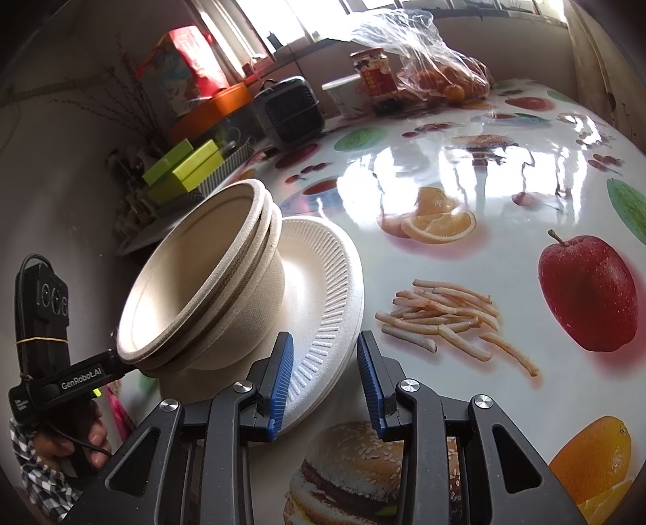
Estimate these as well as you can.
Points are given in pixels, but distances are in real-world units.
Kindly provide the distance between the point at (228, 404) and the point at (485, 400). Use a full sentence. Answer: The point at (485, 400) lies at a distance from the point at (228, 404) of about 84 mm.
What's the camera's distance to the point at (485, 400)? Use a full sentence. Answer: The point at (485, 400) is at a depth of 61 mm.
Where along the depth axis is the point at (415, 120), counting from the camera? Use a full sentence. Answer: The distance between the camera and the point at (415, 120) comes out to 312 mm.
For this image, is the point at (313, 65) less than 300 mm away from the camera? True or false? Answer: false
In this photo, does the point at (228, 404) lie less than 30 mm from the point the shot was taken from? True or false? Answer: false
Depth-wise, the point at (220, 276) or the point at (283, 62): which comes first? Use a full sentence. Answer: Checking the point at (220, 276) against the point at (283, 62), the one with less depth is the point at (220, 276).
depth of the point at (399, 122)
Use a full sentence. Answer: The estimated depth of the point at (399, 122) from the camera is 330 mm.
